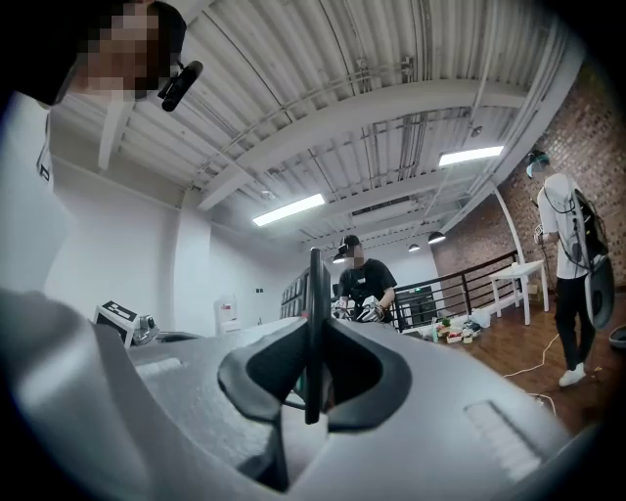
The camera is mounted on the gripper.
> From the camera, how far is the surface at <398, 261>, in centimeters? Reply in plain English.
The estimated depth of the surface at <398, 261> from the camera is 507.7 cm.
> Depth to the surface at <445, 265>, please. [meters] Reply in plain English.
The camera is separated from the surface at <445, 265> by 4.087 m.
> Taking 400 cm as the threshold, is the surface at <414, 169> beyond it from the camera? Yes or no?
no
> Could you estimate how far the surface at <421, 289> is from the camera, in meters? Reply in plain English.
The surface at <421, 289> sits 5.874 m from the camera.
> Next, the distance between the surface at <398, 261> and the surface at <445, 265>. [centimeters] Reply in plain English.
The surface at <398, 261> and the surface at <445, 265> are 168.7 cm apart.
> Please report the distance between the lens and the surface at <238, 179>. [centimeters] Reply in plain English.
The surface at <238, 179> is at a depth of 160.2 cm.
